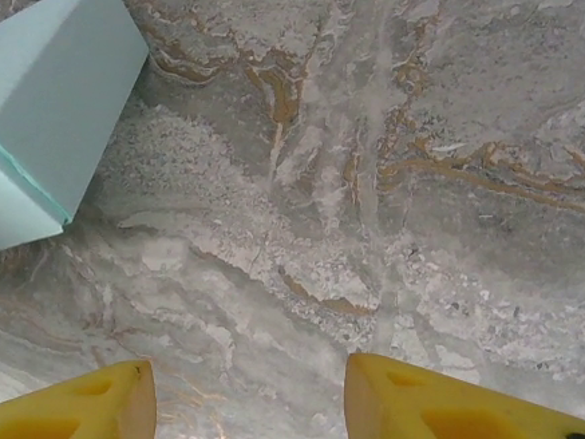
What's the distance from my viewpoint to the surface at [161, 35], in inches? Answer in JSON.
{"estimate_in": 8.8}

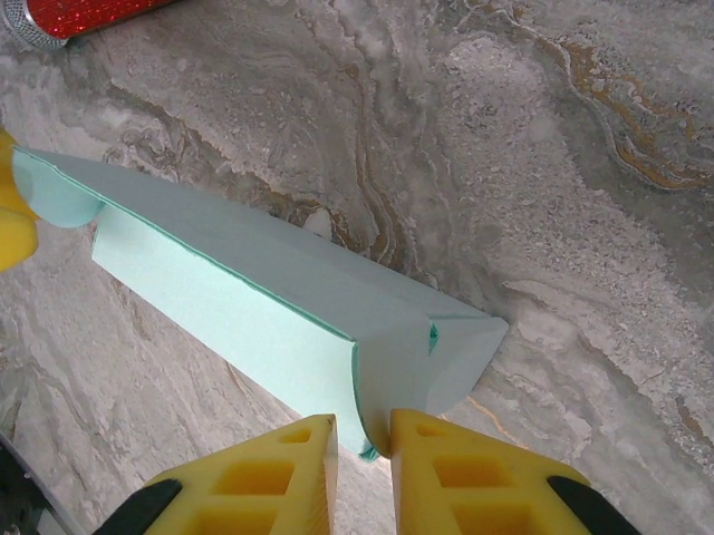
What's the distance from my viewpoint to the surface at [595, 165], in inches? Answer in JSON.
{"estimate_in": 7.5}

